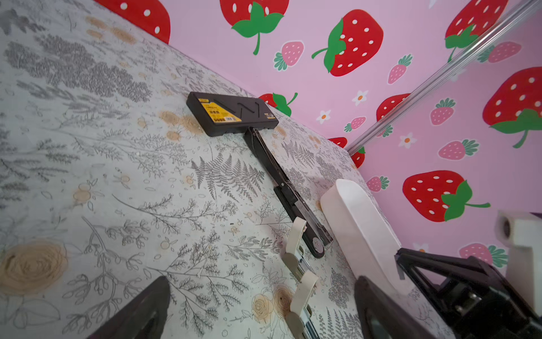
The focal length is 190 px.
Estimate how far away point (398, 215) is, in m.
0.743
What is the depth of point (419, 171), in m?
0.721
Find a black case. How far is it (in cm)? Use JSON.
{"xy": [251, 110], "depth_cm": 47.3}
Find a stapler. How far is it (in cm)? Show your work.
Pixel: (317, 238)
Edge pixels: (244, 134), (324, 249)
Size in the image = sqrt((324 - 244)^2 + (249 - 134)^2) = 140 px
True size: about 27.9 cm
Distance = focal length * true size / size in the image = 190 * 27.9 / 140 = 37.9 cm
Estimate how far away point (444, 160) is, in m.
0.670
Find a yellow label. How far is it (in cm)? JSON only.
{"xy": [221, 117], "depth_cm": 37.5}
